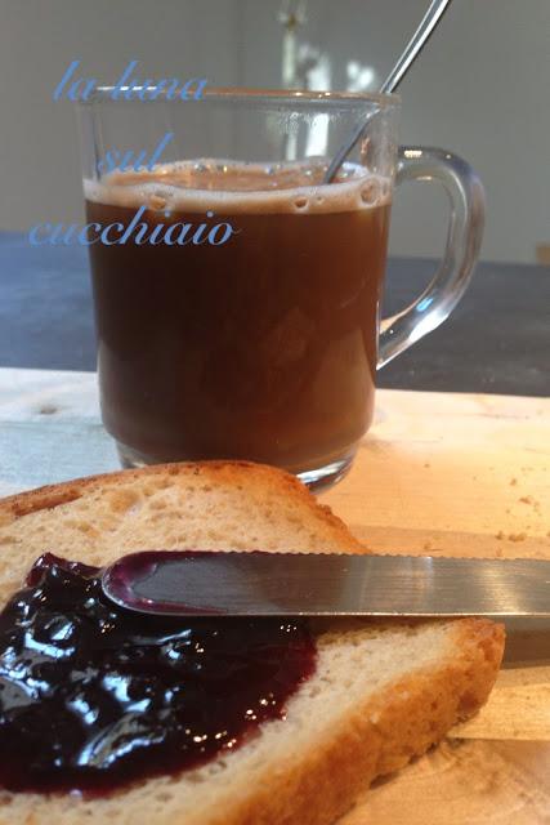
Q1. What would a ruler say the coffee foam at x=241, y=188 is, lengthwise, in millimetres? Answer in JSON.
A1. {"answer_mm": 72}

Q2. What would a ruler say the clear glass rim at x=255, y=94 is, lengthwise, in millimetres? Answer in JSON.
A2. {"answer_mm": 74}

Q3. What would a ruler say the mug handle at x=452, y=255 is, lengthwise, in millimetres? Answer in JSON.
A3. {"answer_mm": 62}

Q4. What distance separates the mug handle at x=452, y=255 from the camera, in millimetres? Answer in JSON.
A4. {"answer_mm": 329}

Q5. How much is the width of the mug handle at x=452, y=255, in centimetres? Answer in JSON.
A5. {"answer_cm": 3.0}

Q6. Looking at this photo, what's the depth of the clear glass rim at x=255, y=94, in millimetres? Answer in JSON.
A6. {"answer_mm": 271}

